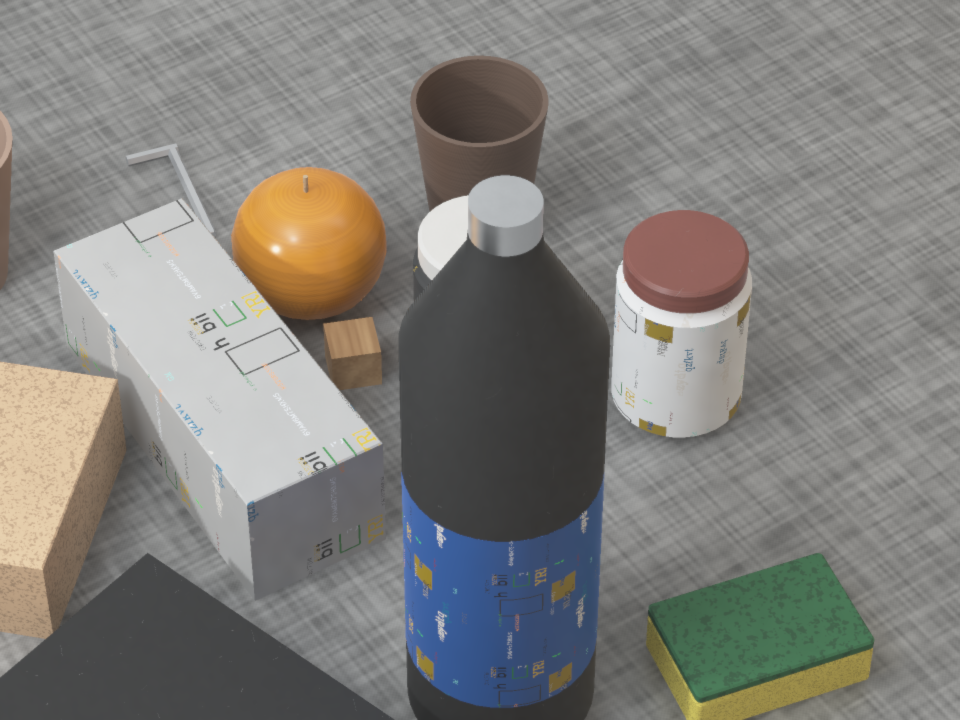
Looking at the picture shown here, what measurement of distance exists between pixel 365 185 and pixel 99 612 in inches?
13.79

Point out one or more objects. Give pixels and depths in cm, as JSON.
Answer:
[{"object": "cup", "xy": [477, 117], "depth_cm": 160.9}, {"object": "sponge", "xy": [759, 641], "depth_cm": 139.3}]

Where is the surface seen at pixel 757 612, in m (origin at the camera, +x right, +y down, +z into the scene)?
(0.130, 0.118, 1.405)

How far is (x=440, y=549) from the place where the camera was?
1289 millimetres

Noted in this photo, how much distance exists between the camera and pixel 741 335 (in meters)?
1.485

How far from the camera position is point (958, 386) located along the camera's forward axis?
1.547 meters

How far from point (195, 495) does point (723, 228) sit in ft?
0.951

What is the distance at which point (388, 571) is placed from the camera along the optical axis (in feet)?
4.794

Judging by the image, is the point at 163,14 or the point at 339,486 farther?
the point at 163,14

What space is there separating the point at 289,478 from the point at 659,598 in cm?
19.0

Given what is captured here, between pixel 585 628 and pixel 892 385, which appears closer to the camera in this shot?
pixel 585 628

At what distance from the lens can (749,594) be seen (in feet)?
4.634

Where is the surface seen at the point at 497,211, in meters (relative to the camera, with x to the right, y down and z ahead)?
(0.007, -0.059, 1.185)

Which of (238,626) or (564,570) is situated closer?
(564,570)

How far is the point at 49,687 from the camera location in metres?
1.369

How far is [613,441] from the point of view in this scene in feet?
4.989

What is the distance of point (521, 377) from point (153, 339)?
1.032 feet

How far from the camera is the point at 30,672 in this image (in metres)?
1.375
